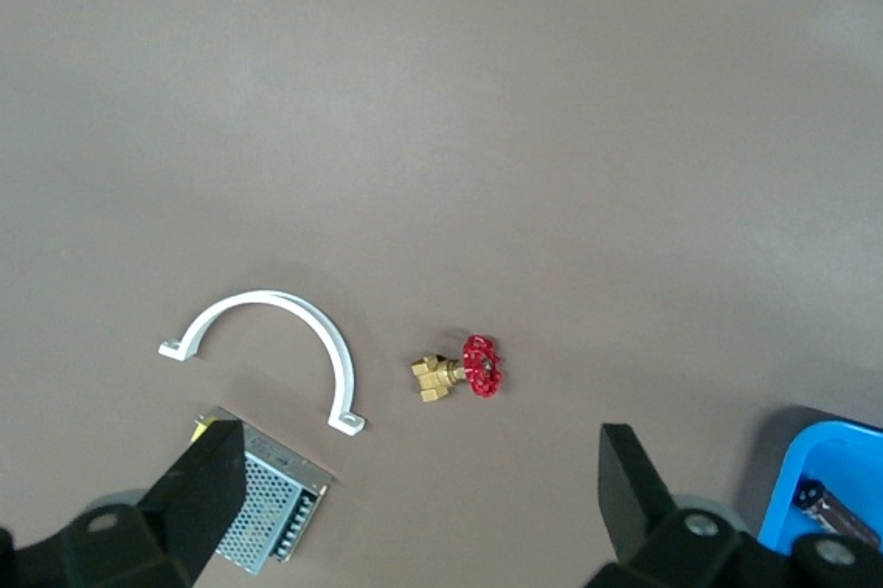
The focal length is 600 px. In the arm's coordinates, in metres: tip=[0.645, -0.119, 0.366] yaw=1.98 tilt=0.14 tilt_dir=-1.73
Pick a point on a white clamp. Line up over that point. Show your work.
White clamp: pixel (323, 328)
Where the gripper would land: (497, 291)
Offset right in the picture ≈ -0.152 m
Offset up in the picture ≈ -0.028 m
Picture right, in the arm's axes = (cos(yaw), sin(yaw)) = (cos(1.98), sin(1.98)) = (-0.398, 0.917)
Picture up, in the arm's axes = (-sin(yaw), cos(yaw)) = (-0.917, -0.398)
Move = offset right · picture right + offset up · picture up = -0.152 · (-0.398, 0.917) + (-0.028) · (-0.917, -0.398) = (0.086, -0.128) m
New position = tip + move = (0.645, -0.119) + (0.086, -0.128) = (0.731, -0.247) m
Length of the move = √(0.086² + (-0.128)²) = 0.154 m
Lined up before the move (within 0.02 m)? 0.154 ≥ 0.02, so no
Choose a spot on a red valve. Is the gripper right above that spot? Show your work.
Red valve: pixel (463, 371)
Where the gripper would land: (497, 291)
Offset right in the picture ≈ -0.029 m
Offset up in the picture ≈ -0.065 m
Picture right, in the arm's axes = (cos(yaw), sin(yaw)) = (cos(1.98), sin(1.98)) = (-0.398, 0.917)
Picture up, in the arm's axes = (-sin(yaw), cos(yaw)) = (-0.917, -0.398)
Move = offset right · picture right + offset up · picture up = -0.029 · (-0.398, 0.917) + (-0.065) · (-0.917, -0.398) = (0.071, -0.001) m
New position = tip + move = (0.645, -0.119) + (0.071, -0.001) = (0.716, -0.120) m
Length of the move = √(0.071² + (-0.001)²) = 0.071 m
Lined up (within 0.02 m)? 0.071 ≥ 0.02, so no
